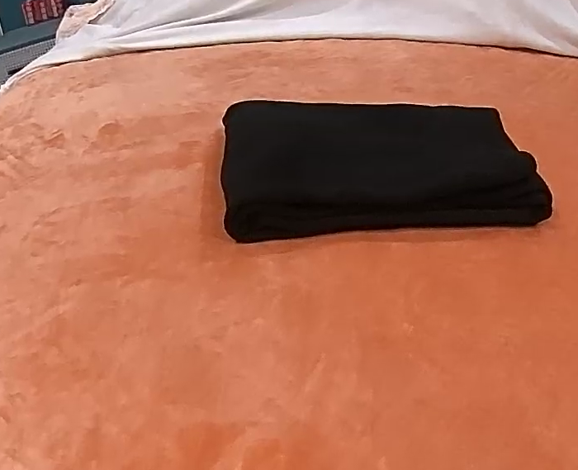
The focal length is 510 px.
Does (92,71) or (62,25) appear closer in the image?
(92,71)

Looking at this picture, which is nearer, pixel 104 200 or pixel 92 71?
pixel 104 200

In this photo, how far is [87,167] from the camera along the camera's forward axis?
578 millimetres

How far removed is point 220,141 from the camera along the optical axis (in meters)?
0.601

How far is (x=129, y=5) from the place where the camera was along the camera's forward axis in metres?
1.165

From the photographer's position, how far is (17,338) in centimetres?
35.0

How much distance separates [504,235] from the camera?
0.431 m

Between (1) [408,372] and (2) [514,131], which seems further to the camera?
(2) [514,131]

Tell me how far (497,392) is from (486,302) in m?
0.086

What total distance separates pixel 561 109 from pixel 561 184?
0.906 ft

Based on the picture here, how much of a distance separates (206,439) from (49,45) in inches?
65.39

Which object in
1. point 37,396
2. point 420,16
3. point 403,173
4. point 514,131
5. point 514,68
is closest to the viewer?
point 37,396

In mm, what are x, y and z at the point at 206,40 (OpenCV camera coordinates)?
(-161, -406, 988)

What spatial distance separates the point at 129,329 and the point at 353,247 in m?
0.189

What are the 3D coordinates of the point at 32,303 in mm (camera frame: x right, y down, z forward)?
(-211, 47, 383)

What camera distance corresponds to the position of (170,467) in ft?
0.843

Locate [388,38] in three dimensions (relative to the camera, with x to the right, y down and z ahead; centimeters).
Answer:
(19.5, -40.7, 97.1)

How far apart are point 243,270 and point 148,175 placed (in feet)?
0.683

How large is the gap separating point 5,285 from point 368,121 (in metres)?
0.372

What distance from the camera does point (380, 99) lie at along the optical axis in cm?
69.2

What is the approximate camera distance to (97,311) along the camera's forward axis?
0.368 m

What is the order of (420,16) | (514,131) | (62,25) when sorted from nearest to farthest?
(514,131) < (420,16) < (62,25)

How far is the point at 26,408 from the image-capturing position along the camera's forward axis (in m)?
0.294
